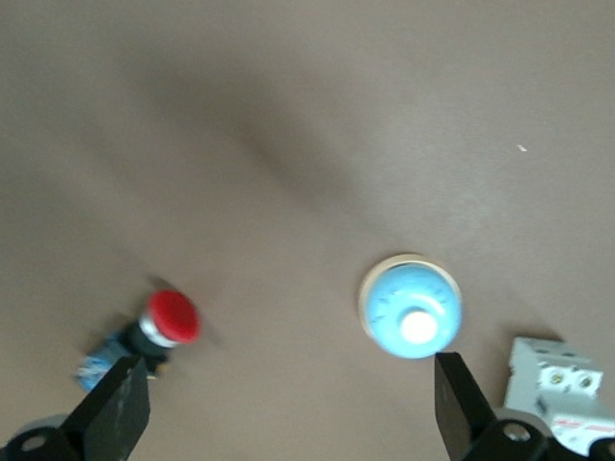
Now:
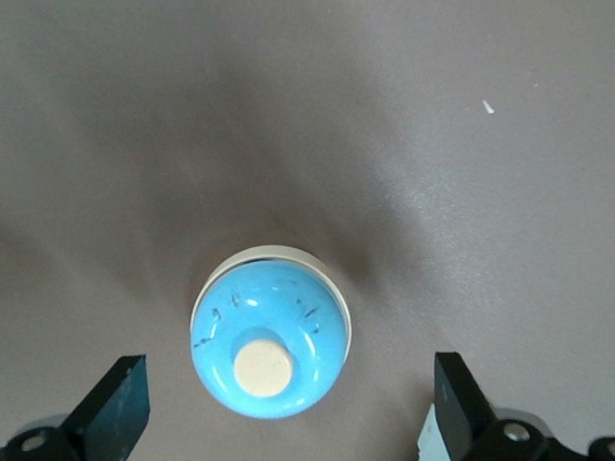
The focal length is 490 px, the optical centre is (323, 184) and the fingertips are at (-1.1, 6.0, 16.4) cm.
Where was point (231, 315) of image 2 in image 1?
[393, 301]
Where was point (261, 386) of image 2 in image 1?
[419, 337]
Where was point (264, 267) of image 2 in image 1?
[405, 269]
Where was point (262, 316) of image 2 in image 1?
[411, 298]
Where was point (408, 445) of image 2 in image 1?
[504, 365]
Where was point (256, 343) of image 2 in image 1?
[412, 314]
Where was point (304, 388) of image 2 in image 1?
[442, 335]
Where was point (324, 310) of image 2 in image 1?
[445, 289]
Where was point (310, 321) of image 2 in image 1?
[439, 296]
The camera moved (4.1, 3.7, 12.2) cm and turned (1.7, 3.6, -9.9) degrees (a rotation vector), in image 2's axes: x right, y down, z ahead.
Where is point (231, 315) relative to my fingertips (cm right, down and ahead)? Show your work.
In image 1: (393, 301)
Lens distortion: small
With the camera's turn undone = (393, 301) rotated by (-1.7, -3.6, 9.9) degrees = (340, 323)
Disparity in x = 340 − 231 = 109 px
Pixels from centre = 340 − 323 = 17 px
Depth = (focal length × move right − pixels from centre × move ahead) ÷ disparity = (490 × 4.1 − 17 × 12.2) ÷ 109 = (2009 − 207.4) ÷ 109 = 1801.6 ÷ 109 = 16.5 cm
Right of the camera = (x − centre x) × depth ÷ focal length = (231 − 323) × 16.5 ÷ 490 = -3.1 cm
Down from the camera = (y − centre y) × depth ÷ focal length = (315 − 184) × 16.5 ÷ 490 = 4.4 cm
From the fingertips = (right, down, depth) − fingertips = (-3.1, 4.4, 16.5) − (-1.1, 6.0, 16.4) = (-2.0, -1.6, 0.1) cm
If I closed now, would that point be between the fingertips? maybe
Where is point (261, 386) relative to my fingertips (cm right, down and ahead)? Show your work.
In image 1: (419, 337)
Lens distortion: small
With the camera's turn undone = (419, 337) rotated by (-1.7, -3.6, 9.9) degrees = (359, 363)
Disparity in x = 359 − 261 = 98 px
Pixels from centre = 359 − 323 = 36 px
Depth = (focal length × move right − pixels from centre × move ahead) ÷ disparity = (490 × 4.1 − 36 × 12.2) ÷ 98 = (2009 − 439.2) ÷ 98 = 1569.8 ÷ 98 = 16.0 cm
Right of the camera = (x − centre x) × depth ÷ focal length = (261 − 323) × 16.0 ÷ 490 = -2.0 cm
Down from the camera = (y − centre y) × depth ÷ focal length = (386 − 184) × 16.0 ÷ 490 = 6.6 cm
From the fingertips = (right, down, depth) − fingertips = (-2.0, 6.6, 16.0) − (-1.1, 6.0, 16.4) = (-0.9, 0.6, -0.4) cm
If I closed now, would that point be between the fingertips? yes
